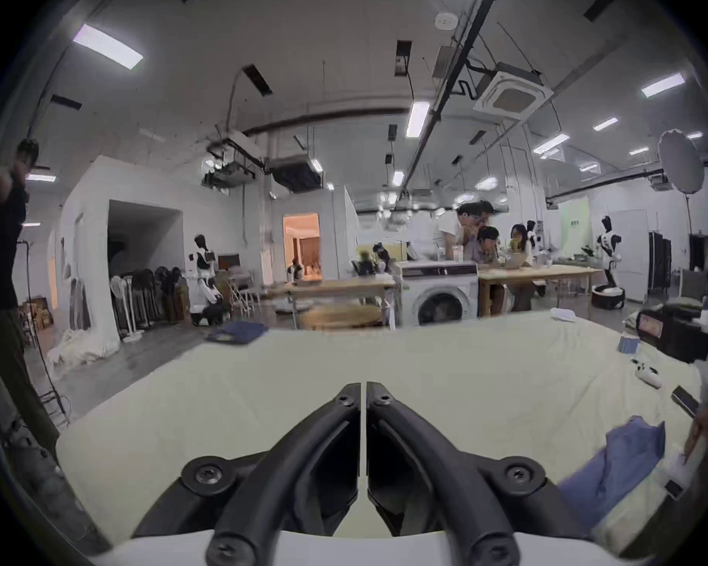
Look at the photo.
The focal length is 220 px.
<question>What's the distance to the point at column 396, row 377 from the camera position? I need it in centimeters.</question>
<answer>roughly 58.1 cm</answer>
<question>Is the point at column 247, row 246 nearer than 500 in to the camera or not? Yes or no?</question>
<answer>yes</answer>
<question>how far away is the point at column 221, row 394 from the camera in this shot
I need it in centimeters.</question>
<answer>roughly 49.5 cm</answer>
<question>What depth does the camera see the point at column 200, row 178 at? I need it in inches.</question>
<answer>roughly 179.7 in</answer>
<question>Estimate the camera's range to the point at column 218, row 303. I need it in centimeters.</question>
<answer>roughly 321.3 cm</answer>
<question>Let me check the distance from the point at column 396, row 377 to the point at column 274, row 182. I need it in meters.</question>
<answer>roughly 7.133 m</answer>
